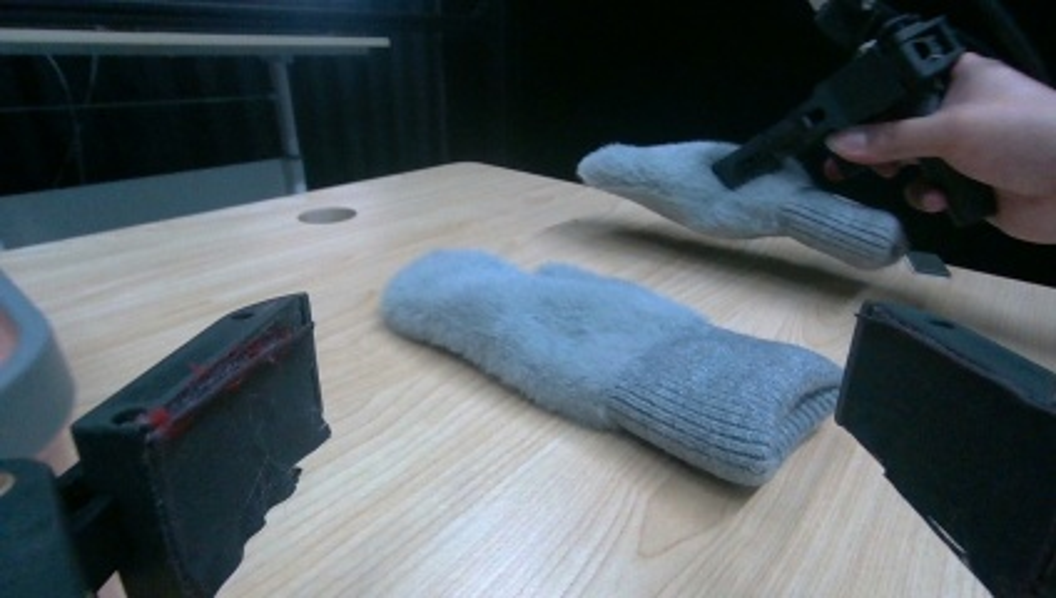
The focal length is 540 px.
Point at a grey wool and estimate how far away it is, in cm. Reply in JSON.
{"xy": [606, 352], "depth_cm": 23.1}
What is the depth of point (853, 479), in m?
0.198
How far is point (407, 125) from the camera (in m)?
1.837
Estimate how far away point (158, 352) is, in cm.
26.7
